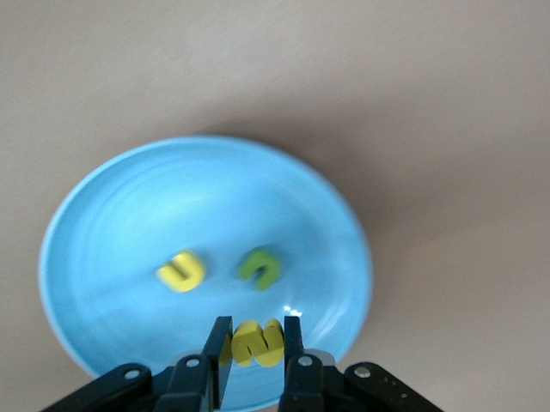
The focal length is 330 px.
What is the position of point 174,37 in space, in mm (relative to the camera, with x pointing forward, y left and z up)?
(180, 56, 94)

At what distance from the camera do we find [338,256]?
213 mm

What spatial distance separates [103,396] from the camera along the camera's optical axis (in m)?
0.10

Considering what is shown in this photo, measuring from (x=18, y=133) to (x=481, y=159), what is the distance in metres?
0.28

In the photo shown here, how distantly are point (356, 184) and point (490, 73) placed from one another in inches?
4.03

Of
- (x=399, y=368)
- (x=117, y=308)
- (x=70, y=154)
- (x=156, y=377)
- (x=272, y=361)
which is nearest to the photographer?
(x=156, y=377)

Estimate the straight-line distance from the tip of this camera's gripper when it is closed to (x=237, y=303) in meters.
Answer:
0.07

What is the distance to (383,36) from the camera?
0.19 m

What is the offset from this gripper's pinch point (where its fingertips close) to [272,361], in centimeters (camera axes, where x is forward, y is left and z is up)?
(-0.9, -0.8, -0.9)

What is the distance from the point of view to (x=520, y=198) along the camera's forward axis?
0.741 ft

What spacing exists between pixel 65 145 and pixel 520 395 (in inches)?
15.71

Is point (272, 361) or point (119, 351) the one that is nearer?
point (272, 361)

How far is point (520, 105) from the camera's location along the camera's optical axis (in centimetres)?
20.5

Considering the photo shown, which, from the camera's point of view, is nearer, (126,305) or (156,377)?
(156,377)

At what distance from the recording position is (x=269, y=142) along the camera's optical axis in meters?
0.20

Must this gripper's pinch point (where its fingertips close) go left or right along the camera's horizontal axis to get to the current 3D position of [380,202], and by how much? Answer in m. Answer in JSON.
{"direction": "right", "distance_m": 0.078}

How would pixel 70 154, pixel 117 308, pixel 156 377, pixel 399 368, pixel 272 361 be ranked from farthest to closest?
1. pixel 399 368
2. pixel 117 308
3. pixel 70 154
4. pixel 272 361
5. pixel 156 377

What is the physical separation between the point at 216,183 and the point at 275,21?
0.315ft

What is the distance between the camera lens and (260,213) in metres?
0.21

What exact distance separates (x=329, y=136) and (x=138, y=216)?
0.417 ft

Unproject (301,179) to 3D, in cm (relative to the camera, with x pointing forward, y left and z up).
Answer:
(19.0, -1.3, 1.7)

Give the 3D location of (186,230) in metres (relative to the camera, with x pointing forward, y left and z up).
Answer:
(0.210, 0.058, -0.013)

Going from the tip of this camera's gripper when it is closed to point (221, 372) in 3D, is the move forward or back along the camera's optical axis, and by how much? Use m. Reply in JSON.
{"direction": "back", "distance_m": 0.032}

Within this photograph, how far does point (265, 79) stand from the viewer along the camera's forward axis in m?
0.19

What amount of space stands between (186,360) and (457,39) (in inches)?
8.54

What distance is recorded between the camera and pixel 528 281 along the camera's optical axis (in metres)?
0.25

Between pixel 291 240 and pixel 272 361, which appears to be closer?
pixel 272 361
